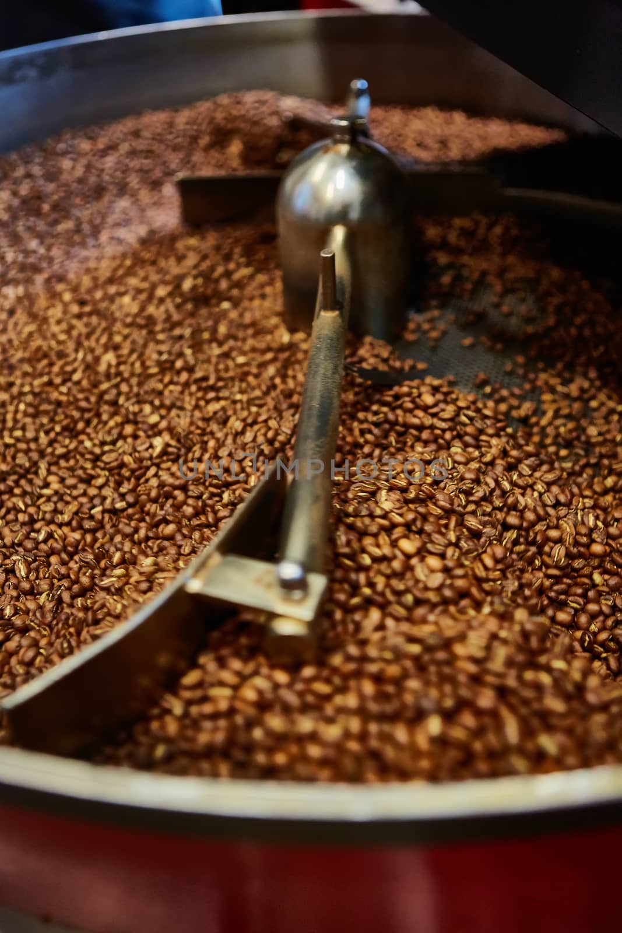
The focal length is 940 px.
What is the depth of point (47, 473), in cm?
63.8
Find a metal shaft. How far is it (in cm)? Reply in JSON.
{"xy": [316, 424], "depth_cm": 50.9}
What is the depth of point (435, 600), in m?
0.463
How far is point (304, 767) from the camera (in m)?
0.398
